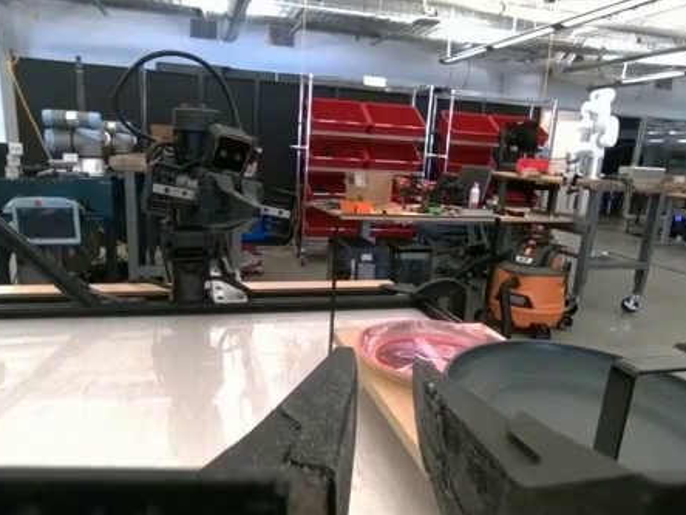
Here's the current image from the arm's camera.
the black plate at (539,379) gripper-relative location (millimeters)	right: 145, down: 143, forward: 223
